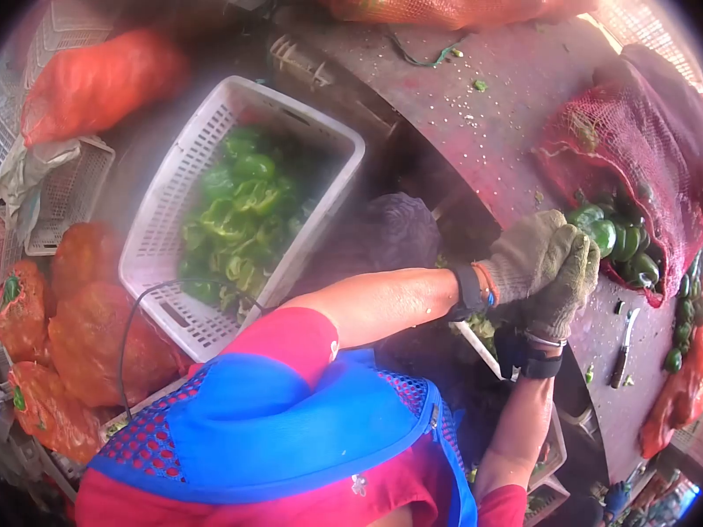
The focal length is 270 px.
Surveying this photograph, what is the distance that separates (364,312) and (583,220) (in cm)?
33.5

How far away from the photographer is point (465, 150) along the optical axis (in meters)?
0.34

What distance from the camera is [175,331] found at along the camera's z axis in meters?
0.44

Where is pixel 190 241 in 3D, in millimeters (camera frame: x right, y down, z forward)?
(-387, -56, 568)

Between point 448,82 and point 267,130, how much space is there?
435 millimetres

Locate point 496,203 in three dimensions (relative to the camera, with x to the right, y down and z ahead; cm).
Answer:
(20.5, -8.7, 33.8)

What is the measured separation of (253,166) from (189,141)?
0.500ft

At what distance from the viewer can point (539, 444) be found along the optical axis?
215mm

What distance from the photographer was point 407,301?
244mm

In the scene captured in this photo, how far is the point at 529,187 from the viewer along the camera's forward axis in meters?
0.33

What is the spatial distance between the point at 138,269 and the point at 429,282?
1.960 feet

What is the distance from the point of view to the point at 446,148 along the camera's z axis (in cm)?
33.8

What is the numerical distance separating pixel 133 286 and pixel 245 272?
0.888 ft

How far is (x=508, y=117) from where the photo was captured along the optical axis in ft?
1.08

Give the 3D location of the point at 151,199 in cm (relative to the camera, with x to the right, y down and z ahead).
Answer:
(-41.2, -13.7, 43.7)

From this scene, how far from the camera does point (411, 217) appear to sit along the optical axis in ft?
0.88

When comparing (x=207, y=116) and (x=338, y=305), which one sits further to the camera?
(x=207, y=116)

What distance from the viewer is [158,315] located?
0.44 m

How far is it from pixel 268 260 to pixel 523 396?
530 millimetres
